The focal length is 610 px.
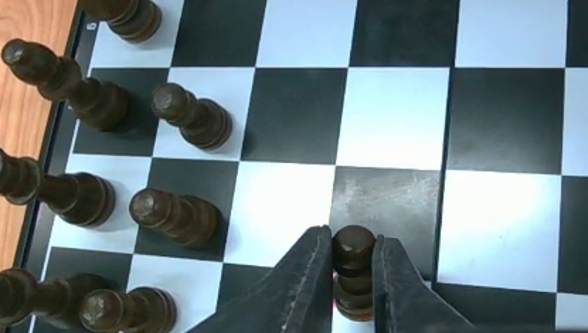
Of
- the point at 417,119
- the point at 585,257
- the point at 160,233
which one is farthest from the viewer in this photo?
the point at 160,233

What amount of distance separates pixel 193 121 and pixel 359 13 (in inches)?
2.43

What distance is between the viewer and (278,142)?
0.191 metres

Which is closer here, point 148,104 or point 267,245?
point 267,245

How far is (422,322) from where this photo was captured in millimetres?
87

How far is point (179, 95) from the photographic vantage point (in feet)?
0.586

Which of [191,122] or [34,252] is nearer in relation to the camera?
[191,122]

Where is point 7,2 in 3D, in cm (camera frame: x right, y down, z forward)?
(-11.9, -6.9, 27.4)

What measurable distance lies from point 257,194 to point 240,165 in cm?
1.2

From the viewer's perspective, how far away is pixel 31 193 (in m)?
0.180

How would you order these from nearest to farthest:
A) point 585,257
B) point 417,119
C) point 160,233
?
point 585,257 < point 417,119 < point 160,233

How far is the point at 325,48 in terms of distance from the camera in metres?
0.194

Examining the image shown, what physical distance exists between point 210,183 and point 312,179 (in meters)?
0.034

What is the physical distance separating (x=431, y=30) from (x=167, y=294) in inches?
4.46

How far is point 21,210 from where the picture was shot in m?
0.242

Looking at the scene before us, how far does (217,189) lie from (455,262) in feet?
0.254

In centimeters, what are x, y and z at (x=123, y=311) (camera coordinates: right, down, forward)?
(-4.6, 4.0, 17.4)

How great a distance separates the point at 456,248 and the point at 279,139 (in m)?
0.064

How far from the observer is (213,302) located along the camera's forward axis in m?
0.185

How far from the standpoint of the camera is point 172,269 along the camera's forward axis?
0.193 meters

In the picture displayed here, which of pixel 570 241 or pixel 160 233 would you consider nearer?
pixel 570 241

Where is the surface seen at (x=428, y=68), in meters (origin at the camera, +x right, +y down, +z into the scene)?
(0.041, -0.029, 0.179)

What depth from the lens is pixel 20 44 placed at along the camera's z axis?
0.593 feet
